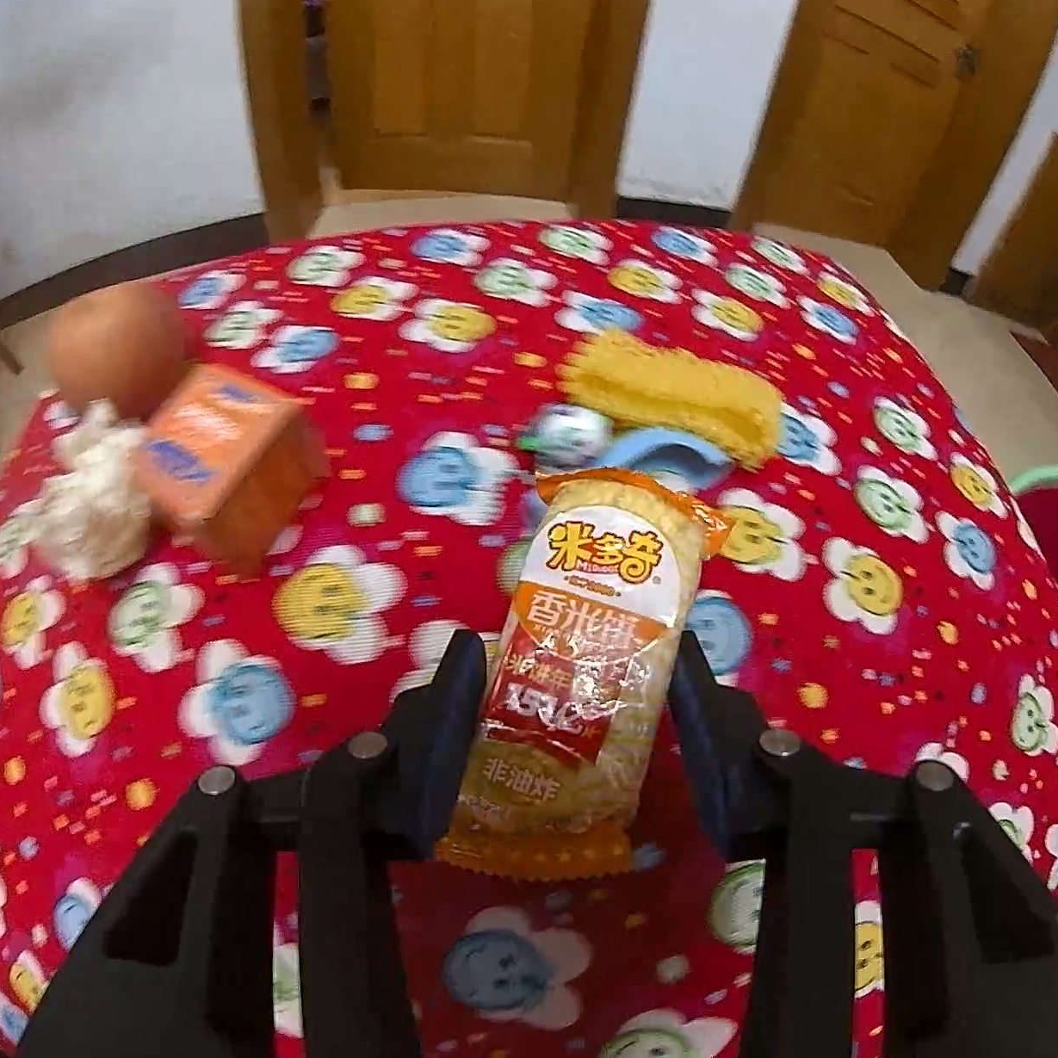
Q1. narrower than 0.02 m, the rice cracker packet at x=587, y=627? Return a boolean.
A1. false

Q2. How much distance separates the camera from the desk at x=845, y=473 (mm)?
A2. 208 mm

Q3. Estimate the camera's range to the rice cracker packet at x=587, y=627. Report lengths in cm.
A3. 10 cm

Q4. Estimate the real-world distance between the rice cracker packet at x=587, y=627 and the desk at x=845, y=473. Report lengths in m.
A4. 0.16 m

